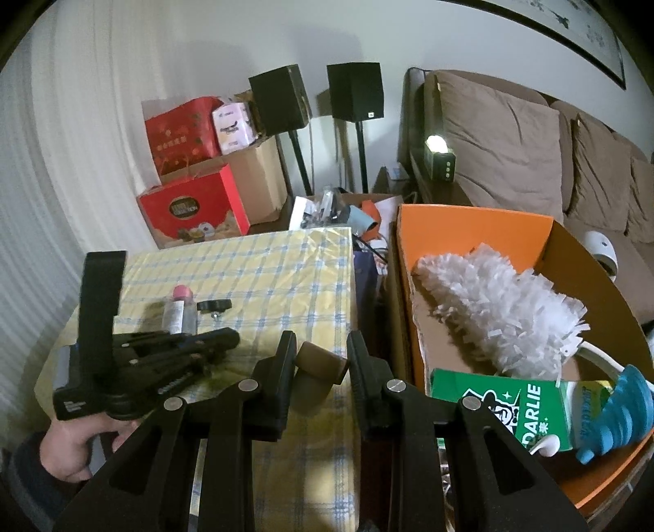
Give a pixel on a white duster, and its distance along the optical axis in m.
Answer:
[499, 303], 0.177 m

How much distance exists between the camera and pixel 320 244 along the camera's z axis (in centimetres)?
36.8

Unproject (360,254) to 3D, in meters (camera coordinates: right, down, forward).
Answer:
(0.056, -0.024, 0.352)

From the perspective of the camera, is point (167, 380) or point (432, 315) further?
point (432, 315)

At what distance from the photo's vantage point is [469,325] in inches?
7.70

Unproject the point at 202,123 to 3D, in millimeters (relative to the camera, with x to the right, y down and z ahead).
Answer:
(-356, -447, 604)

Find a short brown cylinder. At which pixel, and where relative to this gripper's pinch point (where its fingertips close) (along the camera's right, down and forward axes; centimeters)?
(319, 366), offset (-0.2, 0.6, -2.2)

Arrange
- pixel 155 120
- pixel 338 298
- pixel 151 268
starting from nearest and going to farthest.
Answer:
pixel 338 298, pixel 151 268, pixel 155 120

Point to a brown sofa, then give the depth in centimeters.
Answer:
(511,134), 56.4 centimeters

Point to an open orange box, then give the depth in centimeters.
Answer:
[470, 220], 24.9 centimeters

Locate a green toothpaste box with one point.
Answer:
[511, 409]

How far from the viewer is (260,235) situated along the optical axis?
417 mm

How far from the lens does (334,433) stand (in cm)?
16.9

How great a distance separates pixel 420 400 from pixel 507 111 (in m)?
0.976

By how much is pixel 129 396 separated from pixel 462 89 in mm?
1006

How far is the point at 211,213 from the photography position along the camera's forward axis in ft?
2.274

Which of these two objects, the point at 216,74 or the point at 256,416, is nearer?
the point at 256,416

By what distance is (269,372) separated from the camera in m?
0.089

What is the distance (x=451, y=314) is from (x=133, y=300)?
45.7 centimetres

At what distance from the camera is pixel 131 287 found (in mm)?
366

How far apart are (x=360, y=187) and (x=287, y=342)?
1.101 meters

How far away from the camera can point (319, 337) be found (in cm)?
24.5
